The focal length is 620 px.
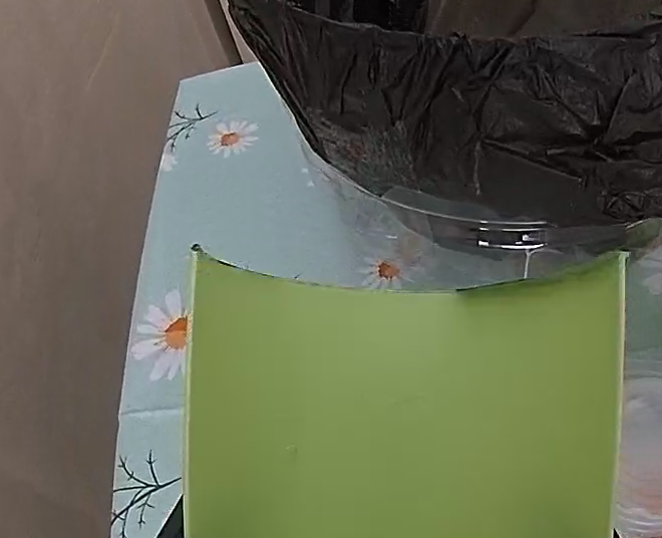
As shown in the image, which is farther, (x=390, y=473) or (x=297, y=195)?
(x=297, y=195)

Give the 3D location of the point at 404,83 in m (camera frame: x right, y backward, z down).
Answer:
(0.024, -0.200, -0.062)

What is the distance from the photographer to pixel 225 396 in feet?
0.328

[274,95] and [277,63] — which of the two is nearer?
[277,63]

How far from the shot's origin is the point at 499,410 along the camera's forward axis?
0.309ft

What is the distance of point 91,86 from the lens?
0.762m

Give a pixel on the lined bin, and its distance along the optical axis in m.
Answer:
[587, 135], 0.185 m

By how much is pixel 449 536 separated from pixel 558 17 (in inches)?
14.57

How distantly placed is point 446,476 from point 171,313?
1.000 feet

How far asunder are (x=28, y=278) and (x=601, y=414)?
0.612m

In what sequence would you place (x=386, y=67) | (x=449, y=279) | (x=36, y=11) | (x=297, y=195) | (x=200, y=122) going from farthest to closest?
(x=36, y=11), (x=200, y=122), (x=297, y=195), (x=449, y=279), (x=386, y=67)

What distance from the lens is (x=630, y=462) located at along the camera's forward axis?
204mm

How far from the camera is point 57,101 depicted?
677 millimetres

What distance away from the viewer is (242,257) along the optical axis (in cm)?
38.8

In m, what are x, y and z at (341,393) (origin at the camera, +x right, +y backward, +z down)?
(0.002, -0.102, 0.021)

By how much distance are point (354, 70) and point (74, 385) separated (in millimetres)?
549

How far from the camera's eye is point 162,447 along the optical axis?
0.325 meters

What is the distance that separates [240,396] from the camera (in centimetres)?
10.0
